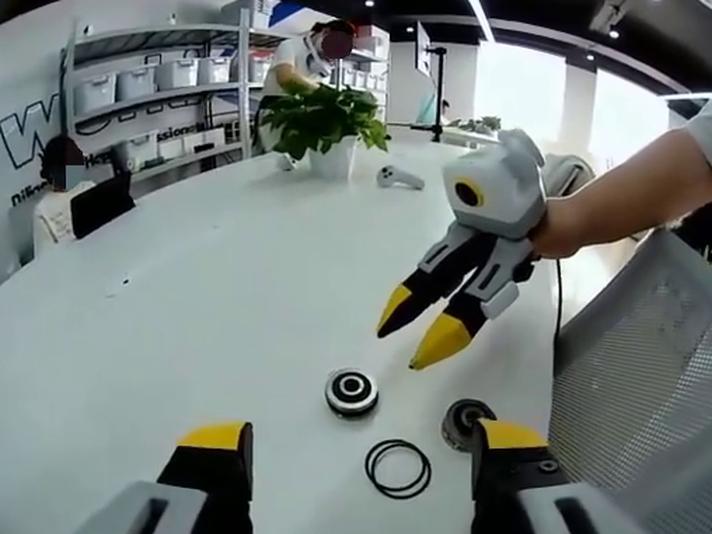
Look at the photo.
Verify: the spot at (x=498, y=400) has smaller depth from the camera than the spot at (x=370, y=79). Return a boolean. true
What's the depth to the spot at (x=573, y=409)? 20.6 centimetres
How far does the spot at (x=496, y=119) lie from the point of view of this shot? 346.3 centimetres
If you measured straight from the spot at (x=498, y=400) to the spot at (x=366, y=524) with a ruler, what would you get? 15.7 centimetres
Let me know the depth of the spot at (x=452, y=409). 20.1 centimetres
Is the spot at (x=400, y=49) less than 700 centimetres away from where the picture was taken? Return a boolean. true
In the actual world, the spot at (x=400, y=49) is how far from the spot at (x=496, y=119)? 238.5 centimetres
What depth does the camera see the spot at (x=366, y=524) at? 14.0 centimetres
